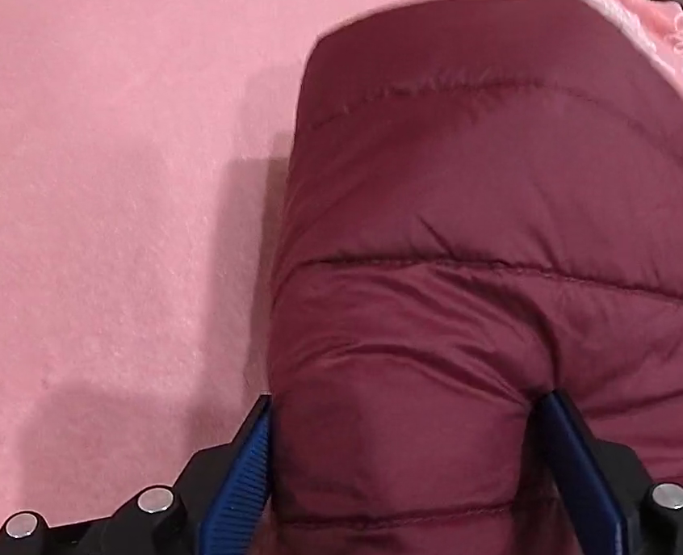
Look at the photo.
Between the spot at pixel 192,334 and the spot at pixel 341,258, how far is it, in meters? Around 0.079 meters
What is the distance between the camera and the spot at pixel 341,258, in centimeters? Around 11.5 centimeters
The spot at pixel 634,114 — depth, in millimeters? Around 127 millimeters
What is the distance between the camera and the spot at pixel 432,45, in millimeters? Around 131 millimeters
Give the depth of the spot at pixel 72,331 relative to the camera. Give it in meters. Around 0.157 meters
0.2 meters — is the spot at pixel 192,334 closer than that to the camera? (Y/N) Y
